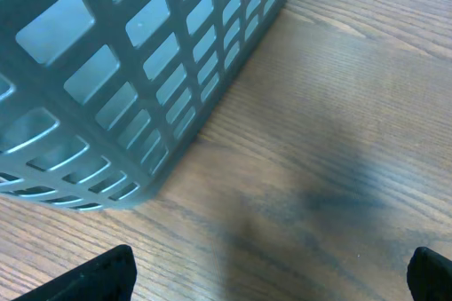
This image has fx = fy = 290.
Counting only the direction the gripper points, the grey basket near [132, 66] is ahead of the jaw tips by 61 millimeters.
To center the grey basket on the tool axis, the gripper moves 60 millimeters left and 54 millimeters up.
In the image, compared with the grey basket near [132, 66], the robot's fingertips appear lower.
